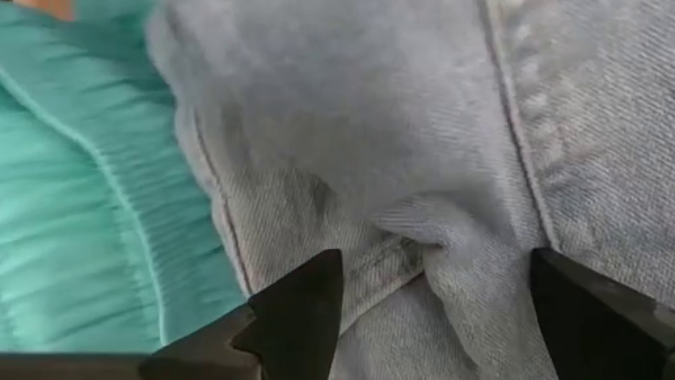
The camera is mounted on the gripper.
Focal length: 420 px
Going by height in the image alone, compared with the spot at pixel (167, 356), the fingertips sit higher.
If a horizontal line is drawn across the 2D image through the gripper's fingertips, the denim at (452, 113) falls above it.
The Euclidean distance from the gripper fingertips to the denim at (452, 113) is 4.0cm.
